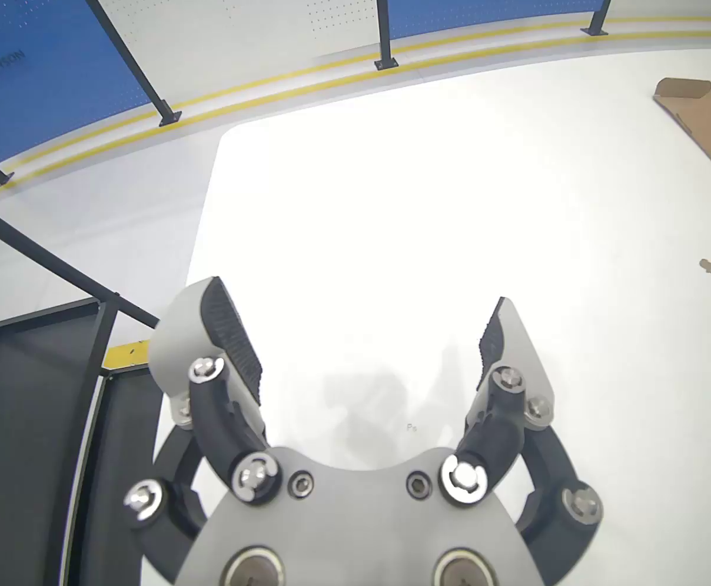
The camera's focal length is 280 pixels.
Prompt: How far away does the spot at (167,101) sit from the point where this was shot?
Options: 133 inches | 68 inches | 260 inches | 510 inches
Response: 68 inches

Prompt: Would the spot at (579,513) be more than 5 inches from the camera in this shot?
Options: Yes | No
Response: No

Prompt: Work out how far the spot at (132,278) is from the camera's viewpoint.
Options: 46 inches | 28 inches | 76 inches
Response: 46 inches

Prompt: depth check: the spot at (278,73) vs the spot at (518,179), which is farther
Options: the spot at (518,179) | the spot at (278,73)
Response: the spot at (278,73)

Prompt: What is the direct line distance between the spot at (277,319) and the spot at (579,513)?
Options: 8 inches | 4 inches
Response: 8 inches

